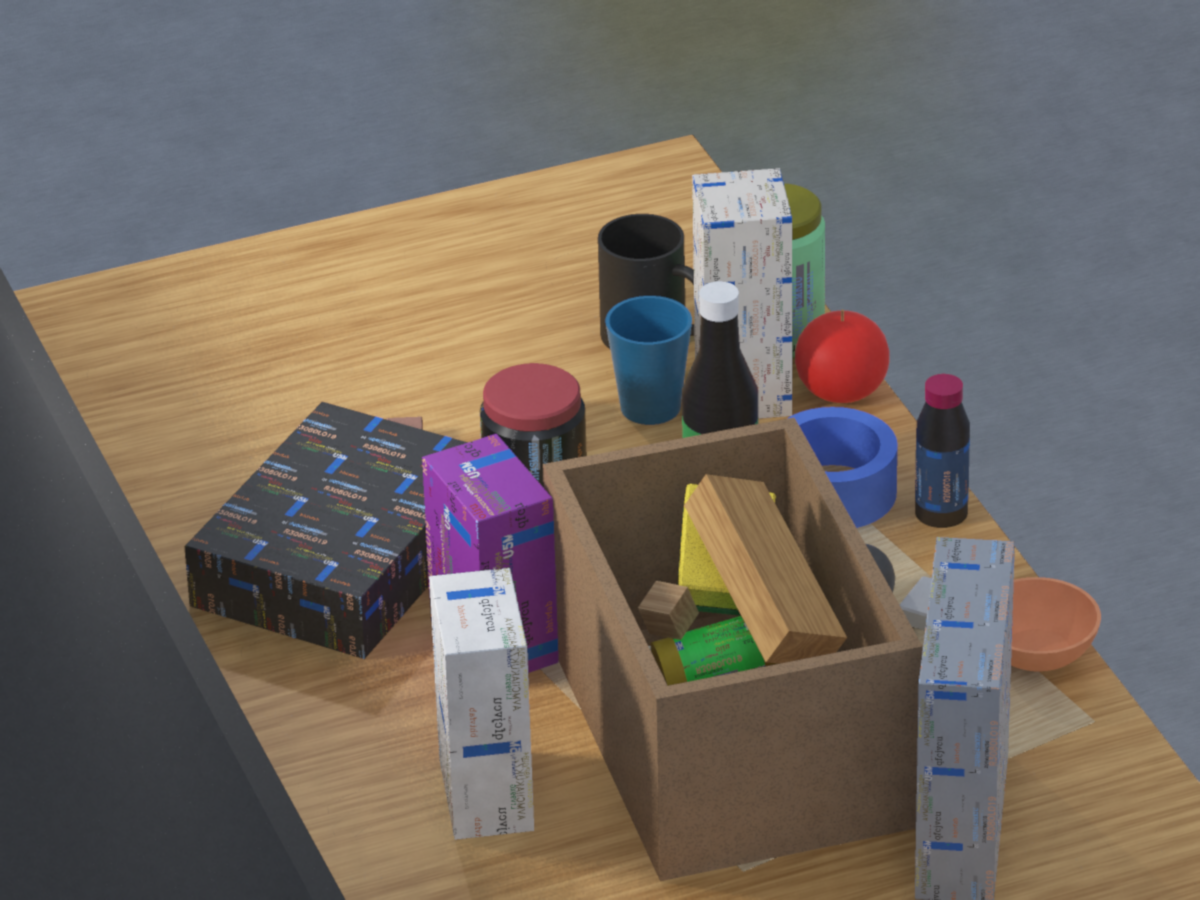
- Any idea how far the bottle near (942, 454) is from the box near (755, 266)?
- roughly 0.23 m
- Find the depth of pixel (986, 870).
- roughly 3.65 m
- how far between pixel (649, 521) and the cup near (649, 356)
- roughly 0.27 m
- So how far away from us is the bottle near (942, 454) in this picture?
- roughly 4.00 m
